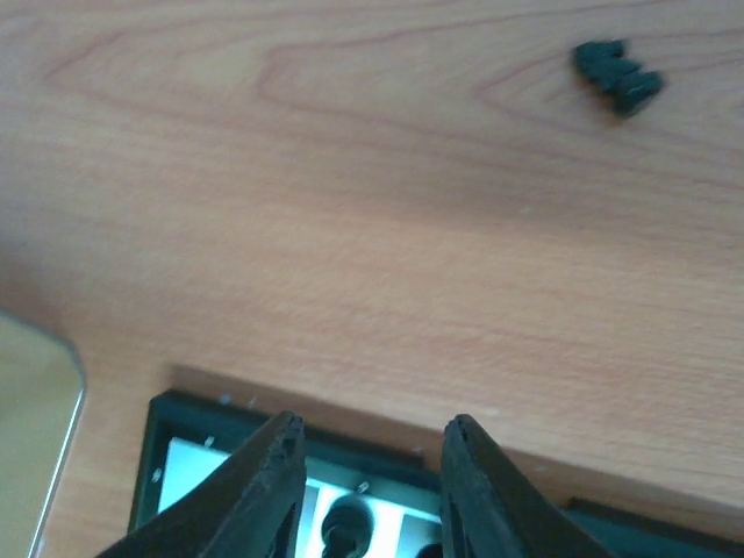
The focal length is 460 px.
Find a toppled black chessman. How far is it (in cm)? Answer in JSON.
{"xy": [619, 78], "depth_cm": 15.9}
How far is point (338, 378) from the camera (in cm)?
18.6
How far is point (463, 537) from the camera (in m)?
0.079
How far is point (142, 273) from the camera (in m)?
0.202
